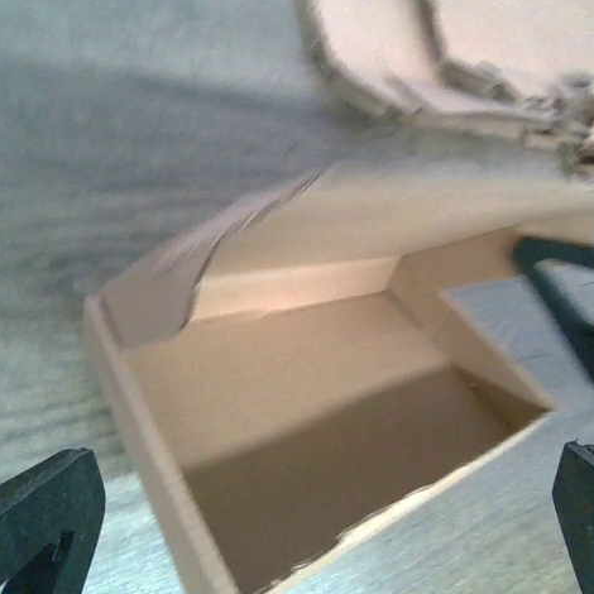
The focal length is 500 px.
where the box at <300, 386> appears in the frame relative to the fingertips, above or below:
above
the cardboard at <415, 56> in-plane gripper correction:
2.9 in right, 3.1 in up
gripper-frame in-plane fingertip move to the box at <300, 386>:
0.6 in left, 3.2 in down
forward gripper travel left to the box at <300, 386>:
5.7 in
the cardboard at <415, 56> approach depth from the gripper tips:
15.3 in
